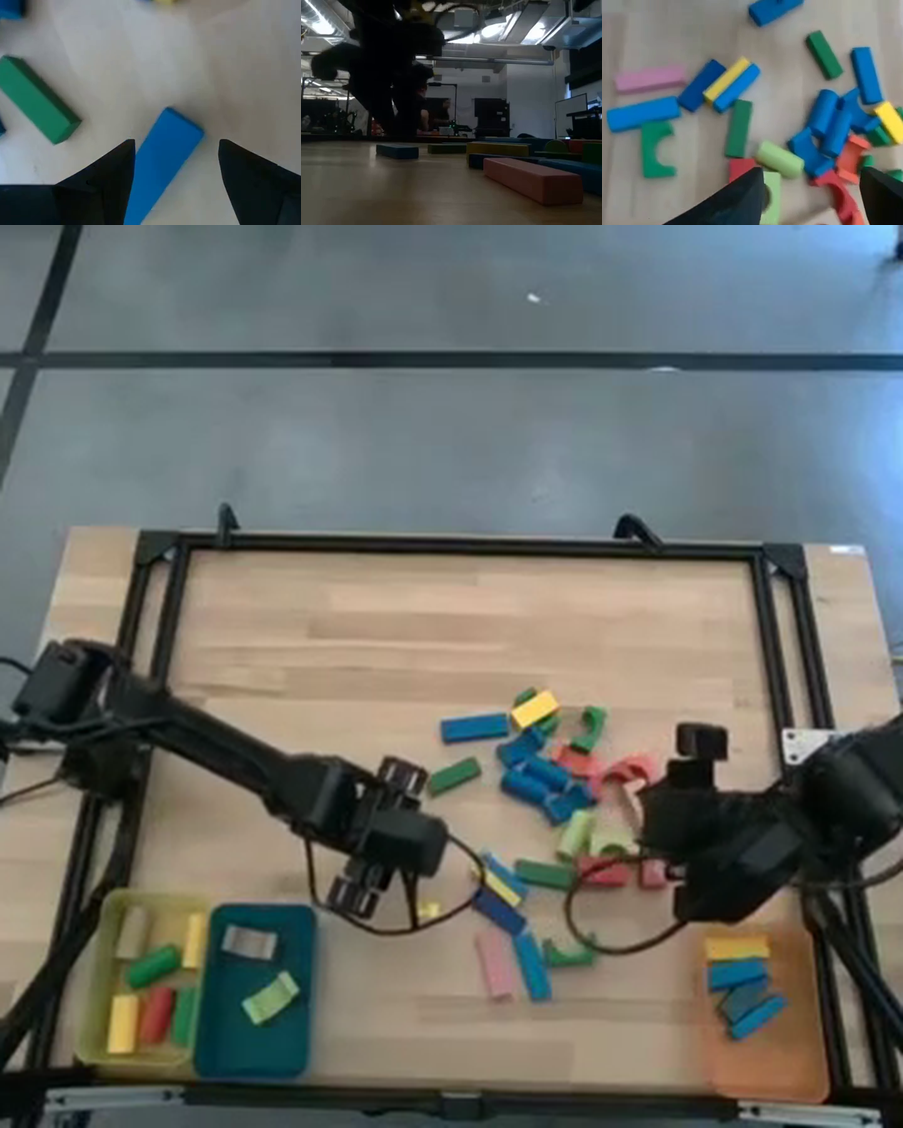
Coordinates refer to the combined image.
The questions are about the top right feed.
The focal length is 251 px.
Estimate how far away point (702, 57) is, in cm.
33.6
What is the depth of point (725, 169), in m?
0.313
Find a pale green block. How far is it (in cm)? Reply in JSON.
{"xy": [779, 159], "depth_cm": 30.6}
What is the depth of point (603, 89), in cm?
29.7
